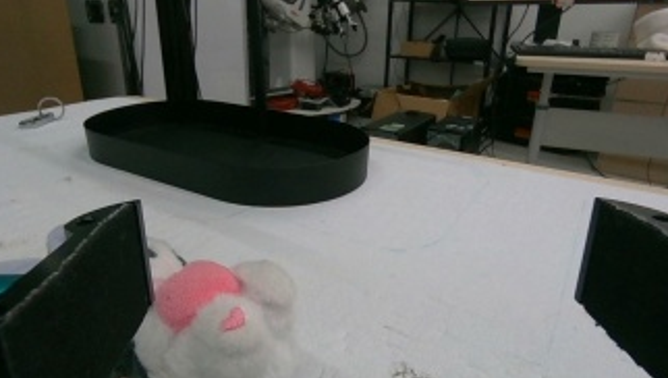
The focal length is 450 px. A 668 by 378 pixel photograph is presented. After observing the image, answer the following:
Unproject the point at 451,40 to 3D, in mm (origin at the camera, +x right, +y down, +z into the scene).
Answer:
(727, -924, 2858)

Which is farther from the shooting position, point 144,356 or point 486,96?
point 486,96

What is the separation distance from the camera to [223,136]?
19.25 inches

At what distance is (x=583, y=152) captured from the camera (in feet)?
8.467

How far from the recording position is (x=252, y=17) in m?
0.427

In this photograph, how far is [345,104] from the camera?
3.228m

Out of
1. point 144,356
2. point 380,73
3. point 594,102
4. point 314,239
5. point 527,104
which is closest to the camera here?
point 144,356

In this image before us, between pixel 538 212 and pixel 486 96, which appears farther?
pixel 486 96

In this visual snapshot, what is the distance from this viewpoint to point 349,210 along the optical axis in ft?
1.049

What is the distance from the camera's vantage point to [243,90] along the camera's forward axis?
2602 millimetres

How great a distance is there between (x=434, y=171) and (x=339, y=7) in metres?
2.796

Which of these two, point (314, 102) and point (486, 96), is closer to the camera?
point (486, 96)

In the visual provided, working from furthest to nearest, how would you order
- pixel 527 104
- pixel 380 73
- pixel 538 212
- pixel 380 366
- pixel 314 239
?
pixel 380 73 > pixel 527 104 > pixel 538 212 > pixel 314 239 > pixel 380 366

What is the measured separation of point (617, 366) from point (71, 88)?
2174mm

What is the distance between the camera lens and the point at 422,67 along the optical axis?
3221 mm

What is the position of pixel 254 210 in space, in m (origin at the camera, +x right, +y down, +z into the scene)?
(-0.056, 0.015, 0.316)

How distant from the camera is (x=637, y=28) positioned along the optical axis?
146.8 cm

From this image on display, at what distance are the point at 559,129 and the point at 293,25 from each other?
180.3 centimetres

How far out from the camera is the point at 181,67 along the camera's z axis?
141.8 cm

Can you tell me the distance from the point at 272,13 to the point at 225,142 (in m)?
2.632

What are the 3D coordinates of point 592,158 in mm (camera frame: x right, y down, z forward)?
(1385, -161, 2476)

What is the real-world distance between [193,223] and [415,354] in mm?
173

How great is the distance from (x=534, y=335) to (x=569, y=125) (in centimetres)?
170.6
